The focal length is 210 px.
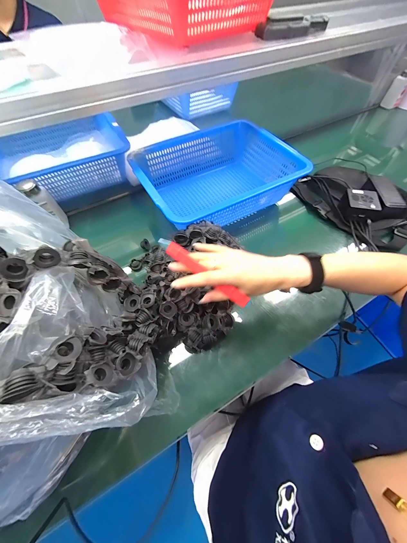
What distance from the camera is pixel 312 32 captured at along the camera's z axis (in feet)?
1.487

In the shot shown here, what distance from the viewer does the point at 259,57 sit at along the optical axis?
424 mm

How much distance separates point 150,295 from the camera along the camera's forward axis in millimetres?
361

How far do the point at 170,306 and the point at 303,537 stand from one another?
28.2 centimetres

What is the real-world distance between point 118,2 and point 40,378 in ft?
2.258

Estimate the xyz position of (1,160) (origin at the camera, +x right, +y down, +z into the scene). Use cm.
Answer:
(-60.3, -33.1, 63.2)

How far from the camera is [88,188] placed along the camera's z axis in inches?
24.35

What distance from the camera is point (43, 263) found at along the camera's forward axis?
9.74 inches

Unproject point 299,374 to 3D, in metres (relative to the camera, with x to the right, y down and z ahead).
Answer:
(0.238, 0.256, 0.524)

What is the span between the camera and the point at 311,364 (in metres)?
0.525

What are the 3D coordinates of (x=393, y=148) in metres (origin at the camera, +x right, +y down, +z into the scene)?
(0.978, -0.631, 1.089)

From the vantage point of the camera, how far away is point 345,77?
3.635 ft

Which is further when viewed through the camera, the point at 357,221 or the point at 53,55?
the point at 357,221

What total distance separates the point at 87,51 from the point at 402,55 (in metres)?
1.212

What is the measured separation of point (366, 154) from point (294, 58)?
1.050 metres

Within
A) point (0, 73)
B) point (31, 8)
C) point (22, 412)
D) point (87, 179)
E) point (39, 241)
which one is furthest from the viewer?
point (31, 8)

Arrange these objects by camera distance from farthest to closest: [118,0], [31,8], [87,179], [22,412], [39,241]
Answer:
[31,8], [87,179], [118,0], [39,241], [22,412]

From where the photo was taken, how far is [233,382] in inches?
14.96

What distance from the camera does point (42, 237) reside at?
273mm

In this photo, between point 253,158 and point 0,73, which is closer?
point 0,73

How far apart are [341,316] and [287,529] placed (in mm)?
369

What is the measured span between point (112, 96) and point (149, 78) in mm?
71

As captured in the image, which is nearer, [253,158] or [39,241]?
[39,241]
